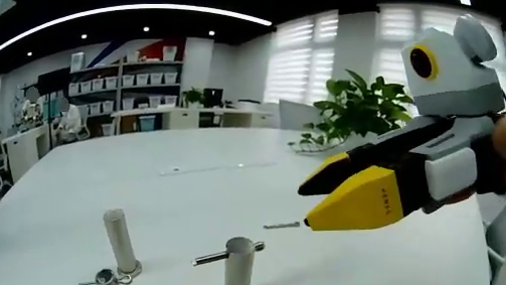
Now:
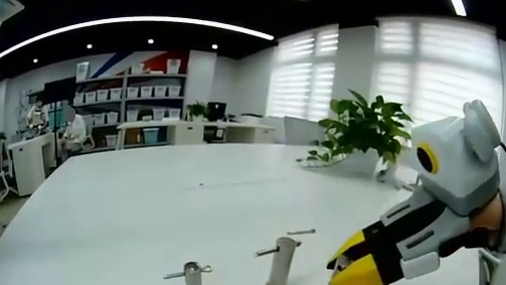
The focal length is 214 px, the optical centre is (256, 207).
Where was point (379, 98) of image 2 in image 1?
[380, 79]
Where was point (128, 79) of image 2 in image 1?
[123, 67]
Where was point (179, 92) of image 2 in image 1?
[175, 79]
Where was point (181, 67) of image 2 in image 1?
[177, 54]
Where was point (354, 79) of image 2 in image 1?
[354, 64]
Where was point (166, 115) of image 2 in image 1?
[162, 102]
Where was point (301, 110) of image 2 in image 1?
[300, 96]
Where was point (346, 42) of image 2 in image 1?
[346, 28]
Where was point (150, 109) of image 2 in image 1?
[146, 96]
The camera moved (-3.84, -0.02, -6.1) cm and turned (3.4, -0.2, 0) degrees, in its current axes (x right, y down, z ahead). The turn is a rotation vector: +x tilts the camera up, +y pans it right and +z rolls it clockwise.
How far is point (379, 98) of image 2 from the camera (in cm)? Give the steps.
In image 1: (380, 79)
Lens distortion: too large to triangulate
Depth ~ 70.7 cm
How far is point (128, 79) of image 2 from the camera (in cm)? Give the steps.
In image 1: (123, 67)
Lens distortion: too large to triangulate
Depth ~ 363.3 cm
